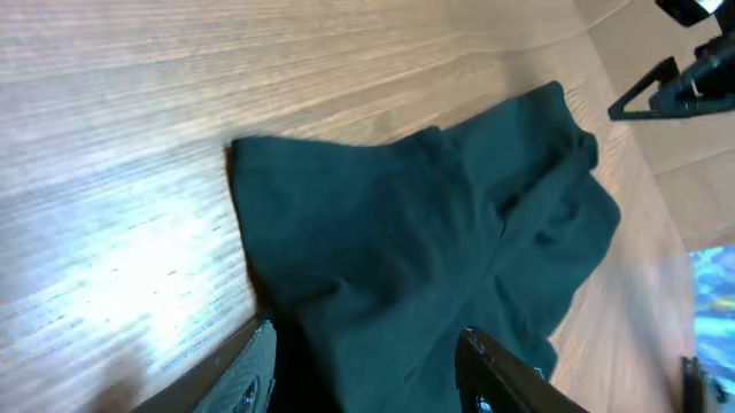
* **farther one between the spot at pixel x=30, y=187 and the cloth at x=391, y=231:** The cloth at x=391, y=231
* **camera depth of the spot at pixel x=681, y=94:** 0.304 meters
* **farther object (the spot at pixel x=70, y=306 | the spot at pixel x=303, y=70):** The spot at pixel x=303, y=70
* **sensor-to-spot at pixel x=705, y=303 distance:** 0.916 meters
